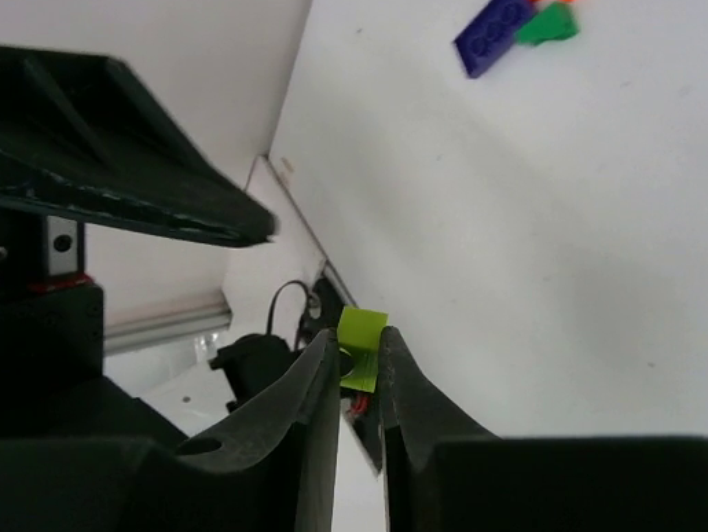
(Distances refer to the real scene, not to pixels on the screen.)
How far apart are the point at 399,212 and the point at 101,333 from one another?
12.60 inches

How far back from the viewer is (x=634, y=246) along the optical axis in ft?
1.002

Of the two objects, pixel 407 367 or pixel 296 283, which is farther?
pixel 296 283

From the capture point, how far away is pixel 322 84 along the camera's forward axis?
0.558m

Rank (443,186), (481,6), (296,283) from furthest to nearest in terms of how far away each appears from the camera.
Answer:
1. (296,283)
2. (443,186)
3. (481,6)

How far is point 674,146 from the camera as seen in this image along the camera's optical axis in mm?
279

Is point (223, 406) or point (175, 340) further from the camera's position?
point (175, 340)

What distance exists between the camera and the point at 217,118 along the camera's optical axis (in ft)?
2.053

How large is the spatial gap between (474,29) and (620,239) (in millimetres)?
173

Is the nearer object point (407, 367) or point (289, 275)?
point (407, 367)

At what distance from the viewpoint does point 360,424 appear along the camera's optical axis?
594 mm

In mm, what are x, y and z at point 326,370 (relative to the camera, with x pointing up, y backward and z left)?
(-21, -112, 6)

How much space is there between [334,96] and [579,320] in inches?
12.93

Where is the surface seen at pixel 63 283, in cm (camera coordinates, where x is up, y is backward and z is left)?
(-0.6, -18.9, 9.9)

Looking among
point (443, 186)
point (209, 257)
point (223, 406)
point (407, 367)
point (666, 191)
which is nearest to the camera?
point (407, 367)

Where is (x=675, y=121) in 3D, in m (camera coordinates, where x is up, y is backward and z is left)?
(0.076, -0.276, -0.169)

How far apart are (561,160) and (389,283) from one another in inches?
8.58

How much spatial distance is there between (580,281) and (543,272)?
0.029 meters

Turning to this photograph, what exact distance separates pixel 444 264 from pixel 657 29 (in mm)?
226

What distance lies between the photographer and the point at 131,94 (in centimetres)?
15.4

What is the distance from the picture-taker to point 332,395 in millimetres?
114

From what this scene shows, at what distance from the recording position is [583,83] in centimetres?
31.7

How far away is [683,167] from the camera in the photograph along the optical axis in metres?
0.276
